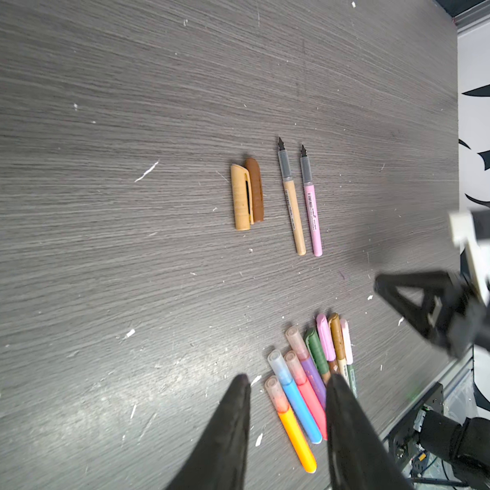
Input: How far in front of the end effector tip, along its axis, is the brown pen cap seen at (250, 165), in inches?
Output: 8.0 in
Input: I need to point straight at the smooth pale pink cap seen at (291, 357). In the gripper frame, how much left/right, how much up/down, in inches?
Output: 0.3 in right, then 6.5 in down
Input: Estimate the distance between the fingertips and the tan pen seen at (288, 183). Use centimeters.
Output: 23.2 cm
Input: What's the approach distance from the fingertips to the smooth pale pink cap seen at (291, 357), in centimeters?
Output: 15.5 cm
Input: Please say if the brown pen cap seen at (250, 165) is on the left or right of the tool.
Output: left
